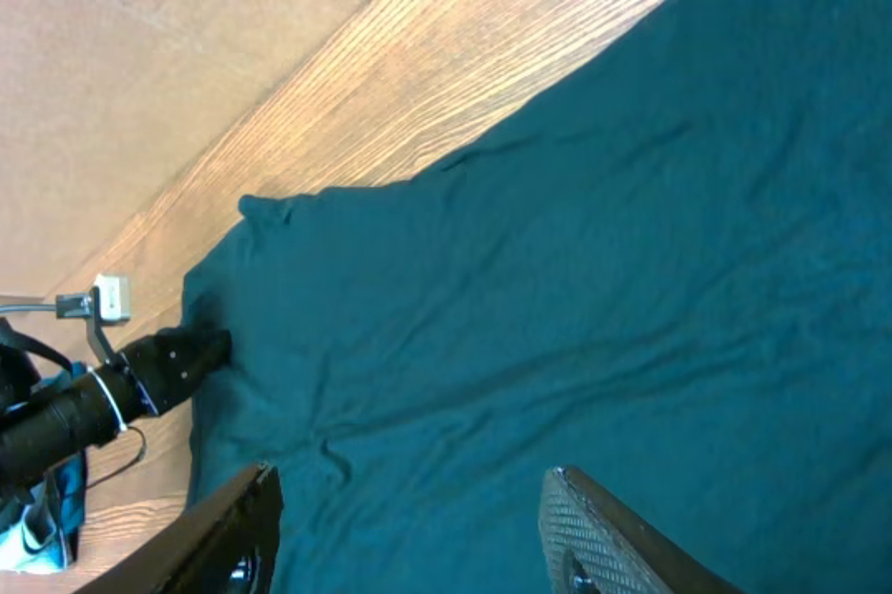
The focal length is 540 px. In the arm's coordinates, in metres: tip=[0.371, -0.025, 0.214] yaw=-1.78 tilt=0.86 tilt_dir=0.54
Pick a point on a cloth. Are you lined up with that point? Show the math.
Cloth: pixel (633, 300)
Going straight down, the gripper lands at: (686, 425)
Gap right in the image ≈ -0.023 m
Gap up in the image ≈ 0.066 m
Image right, in the arm's axes = (cos(yaw), sin(yaw)) = (cos(-1.78), sin(-1.78)) = (-0.208, -0.978)
Image up, in the arm's axes = (-sin(yaw), cos(yaw)) = (0.978, -0.208)
Move = gap right × image right + gap up × image up = -0.023 × (-0.208, -0.978) + 0.066 × (0.978, -0.208) = (0.069, 0.009) m
New position = tip + move = (0.371, -0.025) + (0.069, 0.009) = (0.440, -0.016) m
Distance to move = √(0.069² + 0.009²) = 0.070 m
Lined up (within 0.02 m)? 0.070 ≥ 0.02, so no
